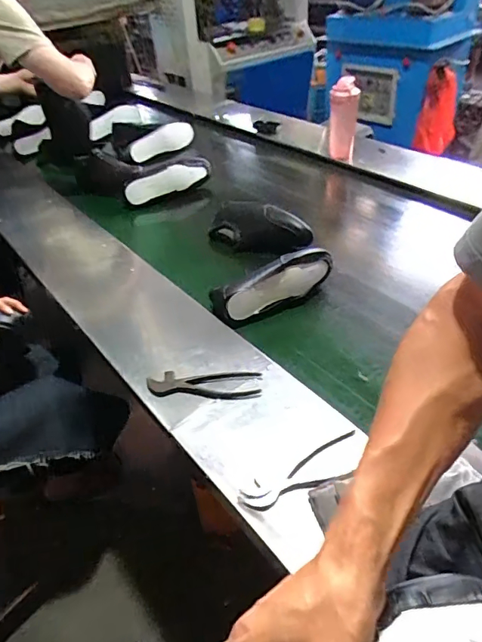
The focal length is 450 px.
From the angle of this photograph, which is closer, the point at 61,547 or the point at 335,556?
the point at 335,556

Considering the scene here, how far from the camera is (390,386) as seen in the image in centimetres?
37.2

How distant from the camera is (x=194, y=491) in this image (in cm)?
142.0

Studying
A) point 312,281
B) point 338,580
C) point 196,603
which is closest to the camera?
point 338,580

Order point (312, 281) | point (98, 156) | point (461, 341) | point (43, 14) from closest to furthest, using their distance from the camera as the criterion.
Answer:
1. point (461, 341)
2. point (312, 281)
3. point (98, 156)
4. point (43, 14)

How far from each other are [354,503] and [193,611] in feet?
3.761

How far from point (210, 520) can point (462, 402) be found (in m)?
1.181

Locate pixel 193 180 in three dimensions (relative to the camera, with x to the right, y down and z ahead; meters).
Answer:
(-0.154, -0.450, 1.461)

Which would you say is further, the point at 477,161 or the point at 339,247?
the point at 477,161

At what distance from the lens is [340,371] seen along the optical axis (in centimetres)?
83.0

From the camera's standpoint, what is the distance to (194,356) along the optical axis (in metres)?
0.843

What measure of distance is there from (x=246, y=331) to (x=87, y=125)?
1327 millimetres

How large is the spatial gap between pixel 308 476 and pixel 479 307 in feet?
1.252

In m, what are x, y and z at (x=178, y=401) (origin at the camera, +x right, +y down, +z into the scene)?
(-0.105, 0.136, 0.768)

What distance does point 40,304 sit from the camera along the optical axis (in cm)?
161.5

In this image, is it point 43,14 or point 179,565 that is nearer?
point 179,565

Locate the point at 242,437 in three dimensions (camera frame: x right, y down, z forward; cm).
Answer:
(0.3, 18.1, 70.5)

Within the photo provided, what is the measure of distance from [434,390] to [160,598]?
46.66 inches

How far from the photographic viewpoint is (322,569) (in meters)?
0.299

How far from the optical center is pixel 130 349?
90.8 centimetres

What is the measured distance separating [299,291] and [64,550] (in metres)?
1.007

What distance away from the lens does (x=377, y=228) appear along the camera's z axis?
1.392m

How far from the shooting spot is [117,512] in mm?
1374
